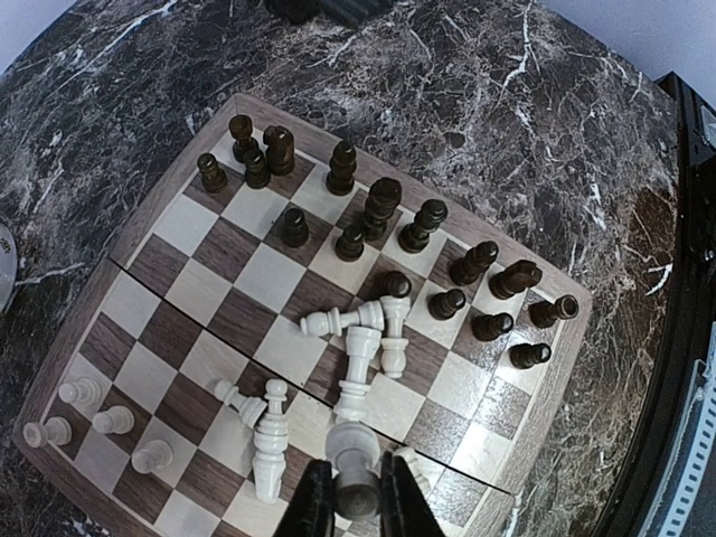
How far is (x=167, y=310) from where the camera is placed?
0.198m

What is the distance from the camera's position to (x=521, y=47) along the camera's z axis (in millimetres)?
321

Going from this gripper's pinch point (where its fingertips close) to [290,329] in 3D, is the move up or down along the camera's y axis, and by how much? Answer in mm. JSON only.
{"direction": "up", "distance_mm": 22}

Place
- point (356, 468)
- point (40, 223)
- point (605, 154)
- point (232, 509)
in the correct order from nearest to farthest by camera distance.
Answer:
point (356, 468) → point (232, 509) → point (40, 223) → point (605, 154)

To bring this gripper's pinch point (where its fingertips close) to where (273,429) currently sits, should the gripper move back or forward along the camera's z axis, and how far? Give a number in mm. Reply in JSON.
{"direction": "forward", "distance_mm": 81}

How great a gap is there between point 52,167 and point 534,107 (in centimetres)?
41.7

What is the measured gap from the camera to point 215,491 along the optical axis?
0.174 m

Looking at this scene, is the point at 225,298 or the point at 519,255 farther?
the point at 519,255

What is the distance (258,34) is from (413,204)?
21.6 cm

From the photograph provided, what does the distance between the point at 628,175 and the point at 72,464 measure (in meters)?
0.493

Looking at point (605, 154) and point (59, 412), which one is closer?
point (59, 412)

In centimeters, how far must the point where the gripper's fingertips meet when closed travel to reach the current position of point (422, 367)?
11.7

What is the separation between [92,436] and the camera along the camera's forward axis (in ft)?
0.569

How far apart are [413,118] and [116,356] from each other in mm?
262

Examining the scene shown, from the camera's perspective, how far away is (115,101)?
0.261 m

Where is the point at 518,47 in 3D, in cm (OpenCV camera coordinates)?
(17.4, -22.7, 32.1)

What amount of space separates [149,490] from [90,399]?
0.060m

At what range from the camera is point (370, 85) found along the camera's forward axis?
0.284 m

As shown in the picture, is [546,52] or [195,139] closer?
[195,139]

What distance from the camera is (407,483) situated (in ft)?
0.245

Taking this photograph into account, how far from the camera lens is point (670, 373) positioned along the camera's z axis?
0.242 m

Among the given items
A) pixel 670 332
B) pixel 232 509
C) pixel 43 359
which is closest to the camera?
pixel 232 509

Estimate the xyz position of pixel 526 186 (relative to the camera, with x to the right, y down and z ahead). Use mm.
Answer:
(138, -65, 272)

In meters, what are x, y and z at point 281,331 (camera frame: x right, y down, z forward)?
(-0.036, 0.033, 0.201)

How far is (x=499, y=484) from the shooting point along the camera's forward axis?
18.8 centimetres

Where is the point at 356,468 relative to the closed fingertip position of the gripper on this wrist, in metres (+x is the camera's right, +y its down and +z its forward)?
(-0.001, -0.006, -0.008)

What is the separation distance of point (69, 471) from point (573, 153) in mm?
444
